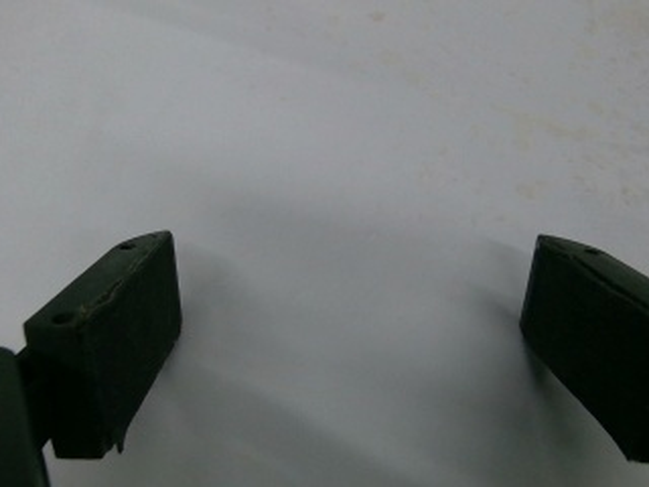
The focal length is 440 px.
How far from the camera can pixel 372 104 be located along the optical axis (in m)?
0.14

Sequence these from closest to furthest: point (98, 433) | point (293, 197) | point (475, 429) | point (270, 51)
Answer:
point (98, 433), point (475, 429), point (293, 197), point (270, 51)

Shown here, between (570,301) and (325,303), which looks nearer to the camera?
(570,301)

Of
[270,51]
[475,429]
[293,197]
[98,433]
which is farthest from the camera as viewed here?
[270,51]

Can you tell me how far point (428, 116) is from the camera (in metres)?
0.14

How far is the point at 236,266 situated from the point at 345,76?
0.243 feet

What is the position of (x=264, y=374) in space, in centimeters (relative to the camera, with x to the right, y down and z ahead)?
(-1.3, 2.9, 9.9)

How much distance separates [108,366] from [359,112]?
0.334ft

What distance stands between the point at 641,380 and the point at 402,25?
5.27 inches

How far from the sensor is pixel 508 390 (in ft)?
0.33

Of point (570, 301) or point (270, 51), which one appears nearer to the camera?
point (570, 301)

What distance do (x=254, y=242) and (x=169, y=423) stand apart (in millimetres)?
46

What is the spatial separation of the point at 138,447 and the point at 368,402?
49 mm

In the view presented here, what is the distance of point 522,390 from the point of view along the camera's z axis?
0.10 m

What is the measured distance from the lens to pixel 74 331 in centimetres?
5.8

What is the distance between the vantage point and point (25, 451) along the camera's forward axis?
0.147ft

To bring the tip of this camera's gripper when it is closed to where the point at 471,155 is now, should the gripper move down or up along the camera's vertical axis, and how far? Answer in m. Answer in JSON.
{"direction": "up", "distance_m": 0.032}

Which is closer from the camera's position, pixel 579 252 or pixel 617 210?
pixel 579 252

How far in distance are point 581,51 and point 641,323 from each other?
12.5 cm

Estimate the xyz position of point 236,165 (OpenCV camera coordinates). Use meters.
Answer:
(-0.025, -0.022, 0.125)

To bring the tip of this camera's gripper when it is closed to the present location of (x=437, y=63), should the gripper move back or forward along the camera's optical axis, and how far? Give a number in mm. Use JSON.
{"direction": "forward", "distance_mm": 35}

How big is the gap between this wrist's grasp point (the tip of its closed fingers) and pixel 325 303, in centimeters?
1.1

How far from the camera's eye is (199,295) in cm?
10.7

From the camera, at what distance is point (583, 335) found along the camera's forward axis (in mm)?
76

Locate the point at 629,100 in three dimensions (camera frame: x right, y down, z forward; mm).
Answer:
(99, -46, 143)

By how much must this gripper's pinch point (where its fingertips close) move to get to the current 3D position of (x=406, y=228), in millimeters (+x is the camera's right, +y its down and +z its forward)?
(15, -10, 5)

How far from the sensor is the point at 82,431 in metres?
0.06
